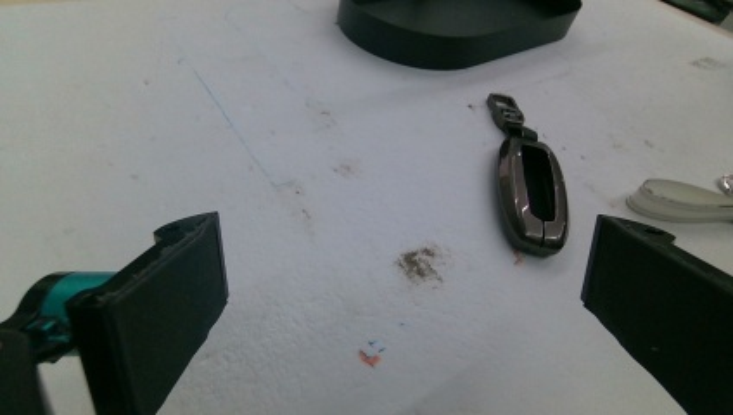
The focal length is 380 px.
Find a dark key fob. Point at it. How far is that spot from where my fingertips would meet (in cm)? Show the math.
Where the fingertips would meet: pixel (398, 232), depth ≈ 11.4 cm
Dark key fob: pixel (533, 196), depth ≈ 21.4 cm
Forward = object depth - fingertip depth = 21.4 - 11.4 = 10.0 cm
Right of the fingertips ≈ 8.5 cm
Down from the fingertips ≈ -1.4 cm
Straight-line distance = sqrt(forward^2 + right^2 + down^2) = sqrt(10.0^2 + 8.5^2 + (-1.4)^2) = 13.2 cm
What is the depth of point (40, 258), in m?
0.162
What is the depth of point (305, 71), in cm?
28.9
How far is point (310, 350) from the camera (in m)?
0.154
